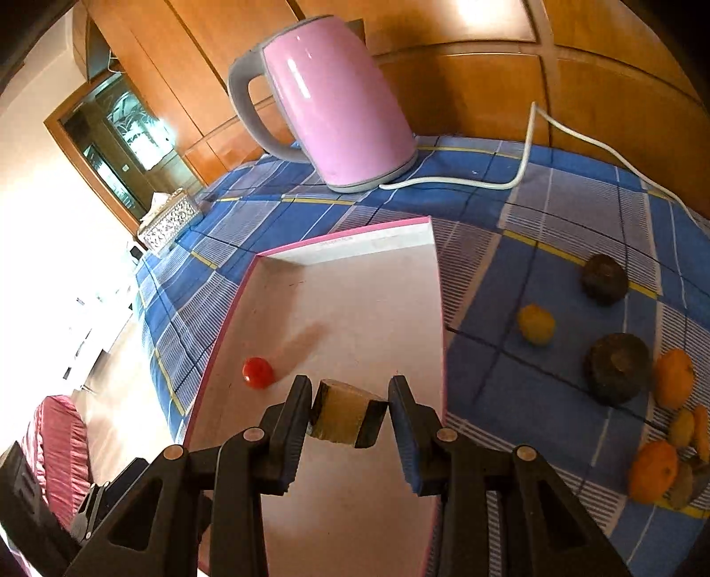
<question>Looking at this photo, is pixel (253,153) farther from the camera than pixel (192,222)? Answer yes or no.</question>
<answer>yes</answer>
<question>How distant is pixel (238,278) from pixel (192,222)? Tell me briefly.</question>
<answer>Estimated: 40.7cm.</answer>
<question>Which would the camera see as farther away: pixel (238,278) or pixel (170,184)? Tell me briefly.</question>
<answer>Pixel (170,184) is the farther one.</answer>
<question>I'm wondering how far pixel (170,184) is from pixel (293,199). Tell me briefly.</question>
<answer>approx 428.9cm</answer>
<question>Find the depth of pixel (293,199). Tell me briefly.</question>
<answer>The depth is 40.3cm.</answer>
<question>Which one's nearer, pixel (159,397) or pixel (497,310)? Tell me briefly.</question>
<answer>Pixel (497,310) is nearer the lens.</answer>
